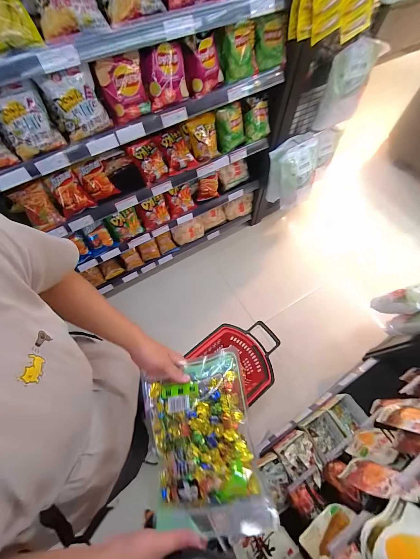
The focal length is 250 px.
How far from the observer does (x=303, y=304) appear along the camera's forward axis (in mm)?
1827

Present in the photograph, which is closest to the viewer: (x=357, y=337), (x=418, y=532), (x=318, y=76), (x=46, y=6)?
(x=418, y=532)

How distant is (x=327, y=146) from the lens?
1.581 meters

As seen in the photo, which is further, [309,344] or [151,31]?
[309,344]

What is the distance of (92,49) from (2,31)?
209 mm

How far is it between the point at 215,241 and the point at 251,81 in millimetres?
1005

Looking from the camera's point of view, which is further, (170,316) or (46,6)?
(170,316)

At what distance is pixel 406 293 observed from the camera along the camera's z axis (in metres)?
1.179

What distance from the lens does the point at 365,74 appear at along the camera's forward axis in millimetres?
1220

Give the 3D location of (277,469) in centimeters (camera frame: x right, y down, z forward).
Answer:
(29.1, 81.9, 108.2)

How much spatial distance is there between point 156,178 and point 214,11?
0.611 m

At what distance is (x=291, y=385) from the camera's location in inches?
61.25

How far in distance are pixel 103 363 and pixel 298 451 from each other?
3.125 feet

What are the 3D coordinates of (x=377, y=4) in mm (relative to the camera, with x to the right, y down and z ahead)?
(725, -1186, 1086)

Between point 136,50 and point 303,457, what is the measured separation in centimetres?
159.5

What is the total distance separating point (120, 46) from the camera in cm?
76.8

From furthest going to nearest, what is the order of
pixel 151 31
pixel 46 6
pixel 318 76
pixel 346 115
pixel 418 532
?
pixel 346 115 > pixel 318 76 > pixel 151 31 > pixel 46 6 > pixel 418 532

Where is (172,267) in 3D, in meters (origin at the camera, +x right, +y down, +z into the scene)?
(-0.270, -0.086, 1.795)

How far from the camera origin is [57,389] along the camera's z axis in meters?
0.302

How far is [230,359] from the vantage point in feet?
1.552

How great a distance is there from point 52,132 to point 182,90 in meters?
0.482

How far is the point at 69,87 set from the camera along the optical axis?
766 mm

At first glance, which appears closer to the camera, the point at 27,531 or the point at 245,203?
the point at 27,531
